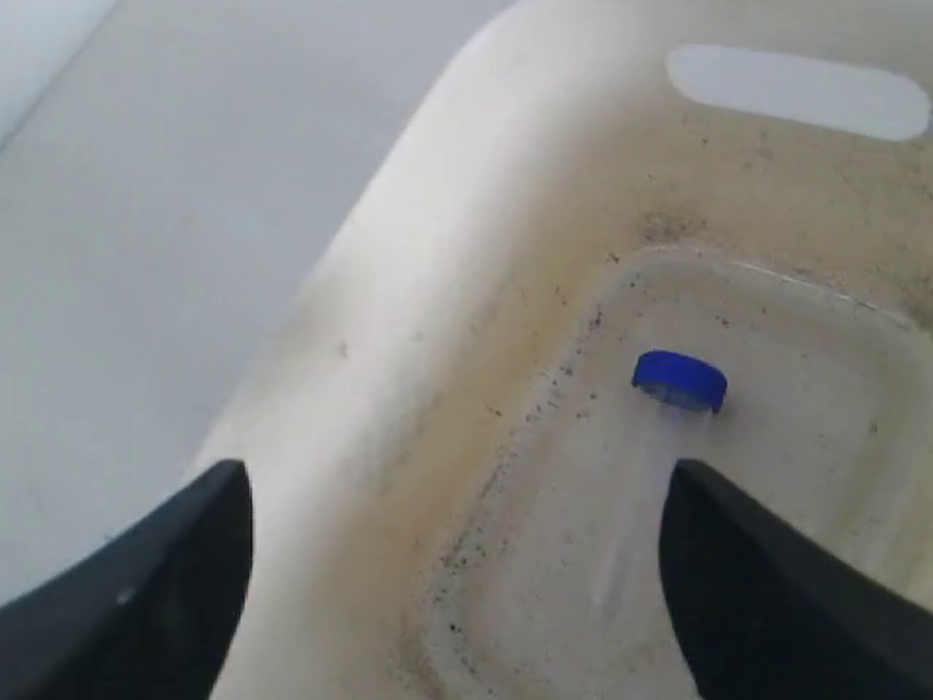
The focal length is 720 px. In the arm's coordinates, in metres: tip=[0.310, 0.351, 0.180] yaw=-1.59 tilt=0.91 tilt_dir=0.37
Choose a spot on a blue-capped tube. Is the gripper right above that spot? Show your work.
Blue-capped tube: at (681, 379)
Spot straight below the gripper: (667, 607)
Error right in the picture ≈ 0.017 m
Error up in the picture ≈ 0.083 m
Picture right, in the arm's axes = (cos(yaw), sin(yaw)) = (cos(-1.59), sin(-1.59)) = (-0.019, -1.000)
Picture up, in the arm's axes = (-sin(yaw), cos(yaw)) = (1.000, -0.019)
Move = error right × picture right + error up × picture up = 0.017 × (-0.019, -1.000) + 0.083 × (1.000, -0.019) = (0.083, -0.019) m
Target = tip + move = (0.310, 0.351) + (0.083, -0.019) = (0.393, 0.332) m
Distance to move = √(0.083² + (-0.019)²) = 0.085 m
Lined up (within 0.02 m)? 0.085 ≥ 0.02, so no
